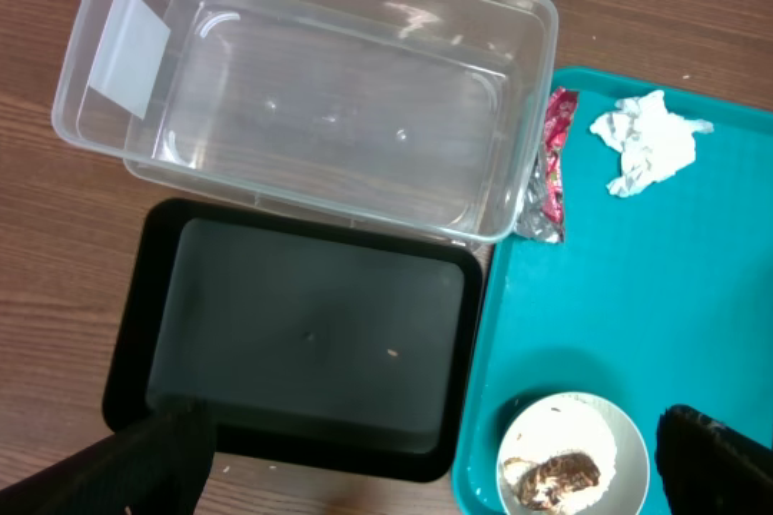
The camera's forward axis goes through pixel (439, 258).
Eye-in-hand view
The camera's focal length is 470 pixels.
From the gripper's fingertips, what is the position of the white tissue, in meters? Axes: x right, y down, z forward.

(0.183, -0.143, 0.307)

